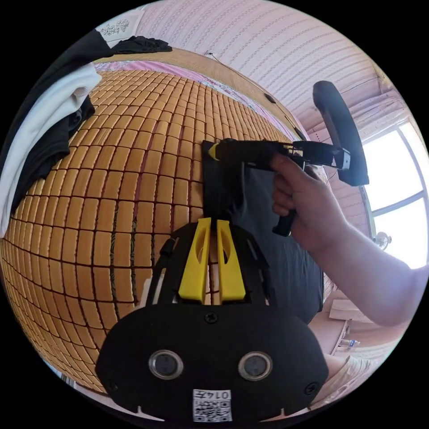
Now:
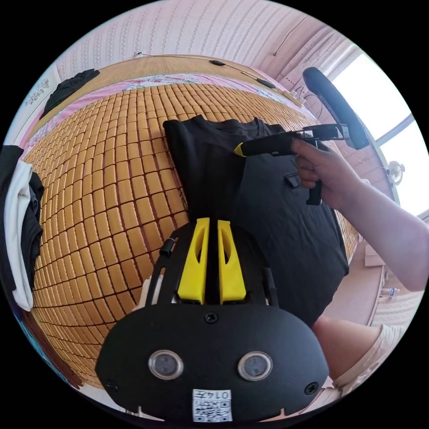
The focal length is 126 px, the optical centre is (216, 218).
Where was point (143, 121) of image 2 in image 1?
[218, 122]
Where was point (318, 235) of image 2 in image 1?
[310, 270]
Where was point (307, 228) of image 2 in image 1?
[304, 261]
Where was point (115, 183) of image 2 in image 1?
[190, 159]
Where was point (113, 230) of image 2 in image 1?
[176, 200]
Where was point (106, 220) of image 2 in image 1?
[171, 187]
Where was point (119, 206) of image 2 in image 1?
[189, 181]
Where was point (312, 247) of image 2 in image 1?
[304, 278]
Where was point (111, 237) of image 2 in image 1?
[172, 205]
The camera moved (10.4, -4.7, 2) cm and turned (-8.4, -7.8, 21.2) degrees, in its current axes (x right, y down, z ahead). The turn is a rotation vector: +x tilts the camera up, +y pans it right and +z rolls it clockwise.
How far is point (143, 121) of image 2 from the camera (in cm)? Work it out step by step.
In image 1: (218, 122)
Lens distortion: too large to triangulate
Depth ≈ 19.6 cm
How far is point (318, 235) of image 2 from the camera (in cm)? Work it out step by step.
In image 1: (310, 270)
Lens distortion: too large to triangulate
Depth ≈ 25.3 cm
